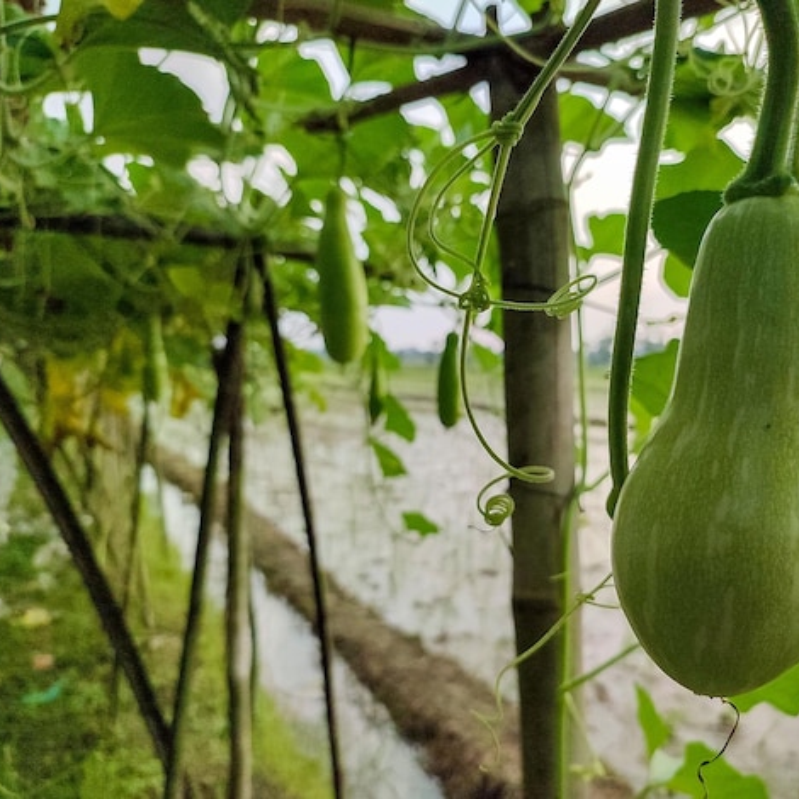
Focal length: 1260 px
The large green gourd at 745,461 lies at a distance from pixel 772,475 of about 0.5 inches.
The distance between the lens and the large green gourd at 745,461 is 21.6 inches.
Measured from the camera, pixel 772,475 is 21.4 inches away.
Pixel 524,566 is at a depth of 39.8 inches.
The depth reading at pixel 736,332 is 22.4 inches.
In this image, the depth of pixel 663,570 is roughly 21.3 inches.
